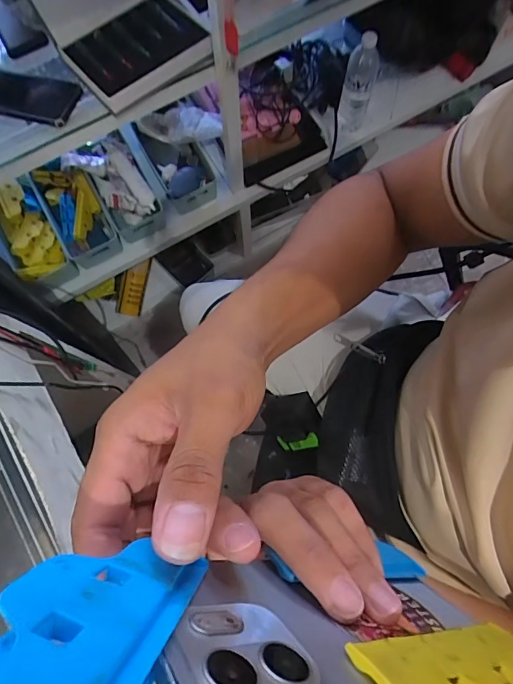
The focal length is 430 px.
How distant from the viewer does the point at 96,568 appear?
5.79 inches

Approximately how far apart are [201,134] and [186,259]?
33.7 cm

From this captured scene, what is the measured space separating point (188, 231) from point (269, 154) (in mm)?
241

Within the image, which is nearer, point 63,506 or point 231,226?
point 63,506

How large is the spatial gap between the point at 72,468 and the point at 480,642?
0.38 meters

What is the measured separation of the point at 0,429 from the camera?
362 millimetres

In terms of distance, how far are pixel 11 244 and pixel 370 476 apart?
79.1 cm

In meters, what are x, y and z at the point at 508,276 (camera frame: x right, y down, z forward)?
(0.169, -0.044, 0.291)

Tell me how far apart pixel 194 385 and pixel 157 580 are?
0.246 ft

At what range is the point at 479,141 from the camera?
11.12 inches

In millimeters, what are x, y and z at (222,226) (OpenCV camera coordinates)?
(-88, -297, 1116)

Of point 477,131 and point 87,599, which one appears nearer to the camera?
point 87,599

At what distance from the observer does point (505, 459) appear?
0.30 metres

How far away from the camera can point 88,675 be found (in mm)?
105

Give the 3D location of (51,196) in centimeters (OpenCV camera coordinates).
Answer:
(-41.4, -29.5, 87.6)

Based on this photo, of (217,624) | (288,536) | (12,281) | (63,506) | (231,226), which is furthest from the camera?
(231,226)

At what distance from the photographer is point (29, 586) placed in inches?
5.05

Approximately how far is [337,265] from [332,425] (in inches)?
8.67

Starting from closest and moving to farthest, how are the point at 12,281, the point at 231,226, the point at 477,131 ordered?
the point at 477,131
the point at 12,281
the point at 231,226

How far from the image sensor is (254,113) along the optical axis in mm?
909

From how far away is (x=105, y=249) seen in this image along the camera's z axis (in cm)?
85.5

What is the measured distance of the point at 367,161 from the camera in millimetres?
1219
